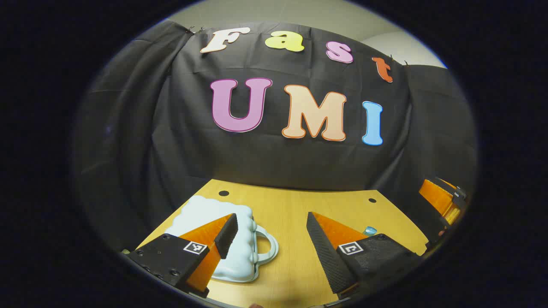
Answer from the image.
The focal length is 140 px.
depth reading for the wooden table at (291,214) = 52.0 centimetres
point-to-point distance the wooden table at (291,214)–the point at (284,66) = 77.7 centimetres
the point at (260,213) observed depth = 51.1 centimetres
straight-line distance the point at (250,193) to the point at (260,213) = 15.6 centimetres
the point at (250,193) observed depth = 64.5 centimetres
